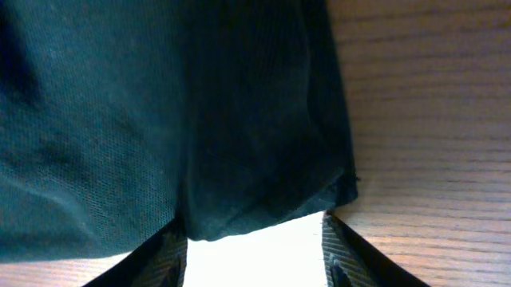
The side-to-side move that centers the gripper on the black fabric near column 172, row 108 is 23 mm to the left.
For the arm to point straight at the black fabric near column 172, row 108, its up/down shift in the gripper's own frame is 49 mm up.
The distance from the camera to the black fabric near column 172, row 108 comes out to 75 mm.
